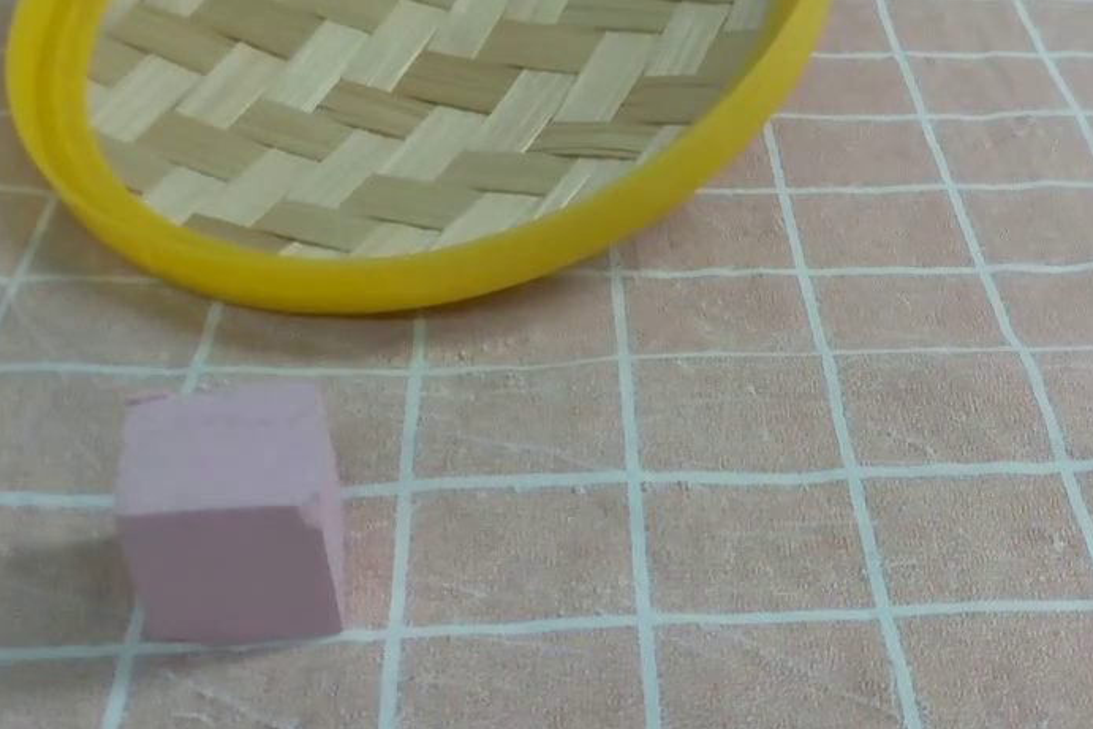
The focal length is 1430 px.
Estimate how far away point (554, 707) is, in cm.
26.3
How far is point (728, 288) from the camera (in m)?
0.357
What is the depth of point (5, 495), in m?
0.293
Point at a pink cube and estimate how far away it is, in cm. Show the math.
Position in the image: (230, 509)
Edges: (221, 390), (238, 643)
Apparent size = √((238 - 221)² + (643 - 390)²) = 254 px
Actual size ≈ 4.7 cm
Depth = focal length · actual size / apparent size = 1430 · 4.7 / 254 = 26.5 cm
